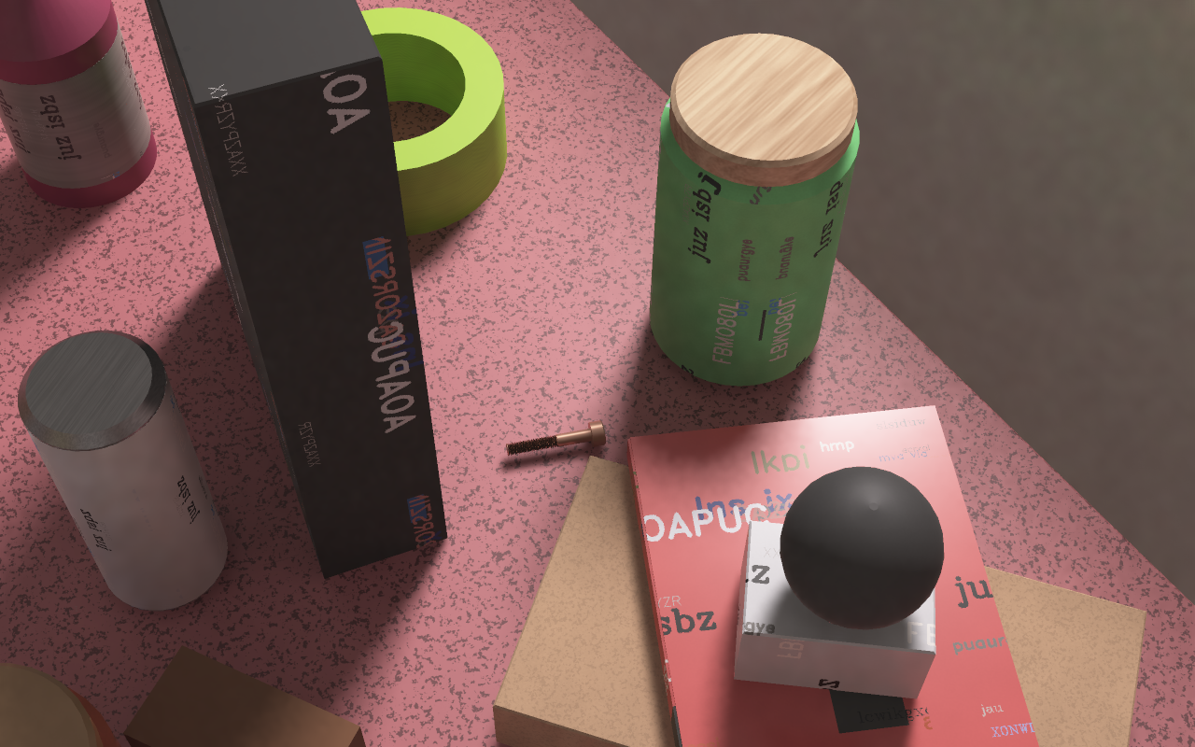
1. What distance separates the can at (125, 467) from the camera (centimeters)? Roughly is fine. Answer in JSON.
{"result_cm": 58}
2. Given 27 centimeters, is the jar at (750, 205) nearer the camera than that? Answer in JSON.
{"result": false}
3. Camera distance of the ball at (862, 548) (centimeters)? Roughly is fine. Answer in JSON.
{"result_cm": 53}
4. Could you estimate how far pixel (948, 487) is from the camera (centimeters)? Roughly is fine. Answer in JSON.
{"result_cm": 65}
